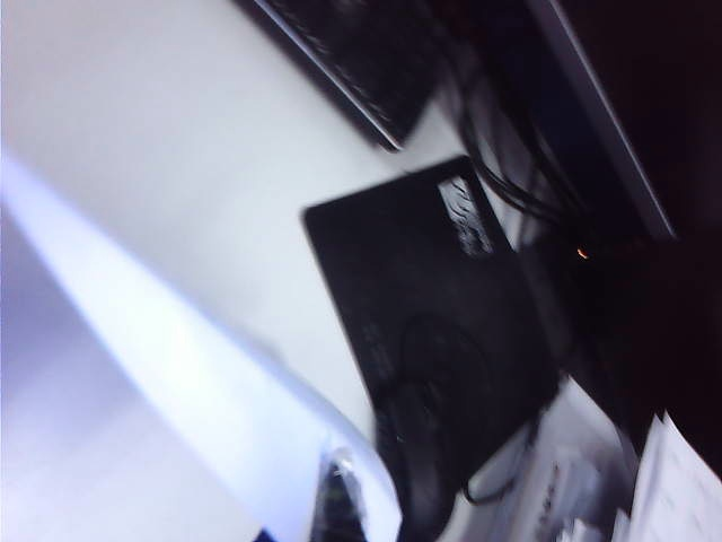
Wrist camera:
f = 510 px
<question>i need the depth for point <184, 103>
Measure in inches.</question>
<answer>11.9</answer>
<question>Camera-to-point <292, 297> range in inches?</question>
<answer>13.0</answer>
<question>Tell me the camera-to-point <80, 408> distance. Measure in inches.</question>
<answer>9.7</answer>
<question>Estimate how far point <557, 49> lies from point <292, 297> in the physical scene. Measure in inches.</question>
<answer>9.3</answer>
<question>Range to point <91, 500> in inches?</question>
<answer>9.6</answer>
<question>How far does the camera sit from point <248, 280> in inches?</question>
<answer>12.3</answer>
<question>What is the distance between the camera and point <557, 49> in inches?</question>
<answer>13.2</answer>
